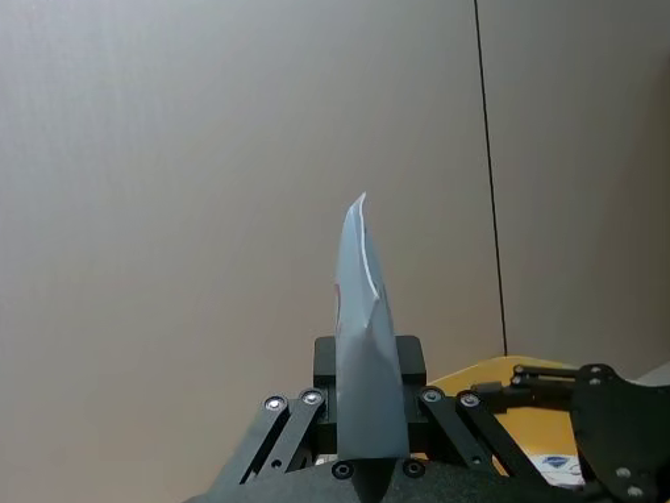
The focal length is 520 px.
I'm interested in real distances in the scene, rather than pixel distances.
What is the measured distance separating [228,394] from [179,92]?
9.91 inches

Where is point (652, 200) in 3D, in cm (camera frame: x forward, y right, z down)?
(78.5, 49.2, -7.9)

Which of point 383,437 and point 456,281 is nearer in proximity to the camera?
point 383,437

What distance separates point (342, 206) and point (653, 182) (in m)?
0.568

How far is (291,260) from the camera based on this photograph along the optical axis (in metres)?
0.472

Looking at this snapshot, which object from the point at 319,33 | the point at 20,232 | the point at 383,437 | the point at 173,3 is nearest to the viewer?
the point at 383,437

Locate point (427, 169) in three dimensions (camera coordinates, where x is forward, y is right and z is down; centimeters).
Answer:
(55.1, 9.8, -8.8)

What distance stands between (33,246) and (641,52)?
82.4 centimetres

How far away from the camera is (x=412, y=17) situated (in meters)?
0.532

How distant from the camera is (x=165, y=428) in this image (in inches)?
16.41

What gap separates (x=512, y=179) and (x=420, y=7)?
22.5 cm

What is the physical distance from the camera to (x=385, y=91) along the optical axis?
51.8 centimetres

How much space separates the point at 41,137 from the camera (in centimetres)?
36.6

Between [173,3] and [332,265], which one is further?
[332,265]

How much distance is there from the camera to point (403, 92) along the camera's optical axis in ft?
1.737

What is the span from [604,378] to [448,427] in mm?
169

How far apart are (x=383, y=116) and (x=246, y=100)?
0.144 metres

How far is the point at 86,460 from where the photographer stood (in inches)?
15.25

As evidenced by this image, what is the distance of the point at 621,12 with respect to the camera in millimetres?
722

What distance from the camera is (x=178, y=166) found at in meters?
0.416

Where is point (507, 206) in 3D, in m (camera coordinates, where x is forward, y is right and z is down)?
(0.618, 0.208, -0.055)

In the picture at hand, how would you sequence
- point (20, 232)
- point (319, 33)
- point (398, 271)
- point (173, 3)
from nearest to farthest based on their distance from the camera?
point (20, 232) → point (173, 3) → point (319, 33) → point (398, 271)

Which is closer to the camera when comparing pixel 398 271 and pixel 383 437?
pixel 383 437
